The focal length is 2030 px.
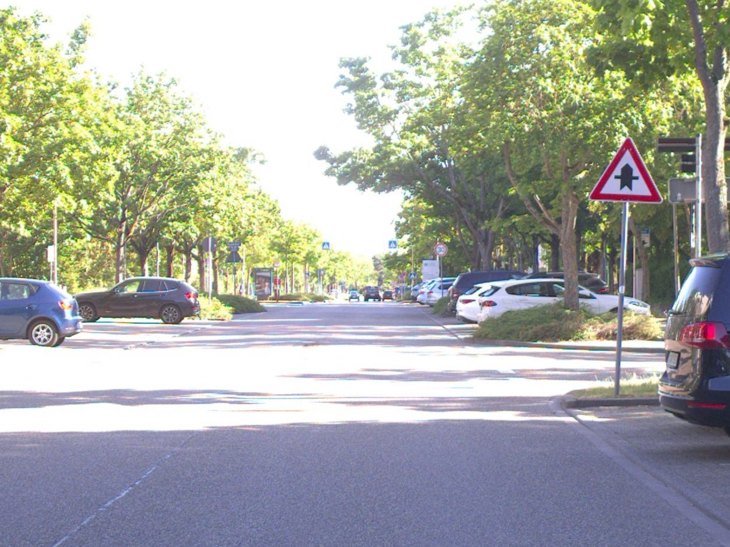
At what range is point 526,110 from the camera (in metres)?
45.7

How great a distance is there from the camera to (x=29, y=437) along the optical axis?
1918 centimetres

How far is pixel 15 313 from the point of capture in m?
41.8

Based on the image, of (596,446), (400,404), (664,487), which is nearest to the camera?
(664,487)

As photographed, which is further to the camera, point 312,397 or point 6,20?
point 6,20

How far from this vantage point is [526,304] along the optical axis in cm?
5043

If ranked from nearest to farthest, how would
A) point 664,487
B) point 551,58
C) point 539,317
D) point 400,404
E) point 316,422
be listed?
point 664,487 → point 316,422 → point 400,404 → point 551,58 → point 539,317

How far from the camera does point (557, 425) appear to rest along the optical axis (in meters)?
21.0

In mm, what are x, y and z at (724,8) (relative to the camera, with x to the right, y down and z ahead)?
(4681, -3433, 26423)

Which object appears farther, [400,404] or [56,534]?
[400,404]

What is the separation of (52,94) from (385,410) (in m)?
40.9

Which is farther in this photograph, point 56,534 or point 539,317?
point 539,317

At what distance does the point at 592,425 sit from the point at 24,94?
34603mm

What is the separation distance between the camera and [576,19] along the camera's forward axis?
45302mm

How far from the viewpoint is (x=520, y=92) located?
1743 inches

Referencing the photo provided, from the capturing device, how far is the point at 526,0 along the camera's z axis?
148 ft

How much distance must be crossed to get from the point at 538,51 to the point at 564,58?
3.31 ft

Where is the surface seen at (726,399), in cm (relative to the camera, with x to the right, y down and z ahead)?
(289, 100, 1620)

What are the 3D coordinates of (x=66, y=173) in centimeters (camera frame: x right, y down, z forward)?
(-892, -297, 6097)

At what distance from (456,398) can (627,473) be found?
9.10m

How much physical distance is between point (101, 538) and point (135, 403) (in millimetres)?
12506

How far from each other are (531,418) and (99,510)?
961cm

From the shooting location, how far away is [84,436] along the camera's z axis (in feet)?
63.2
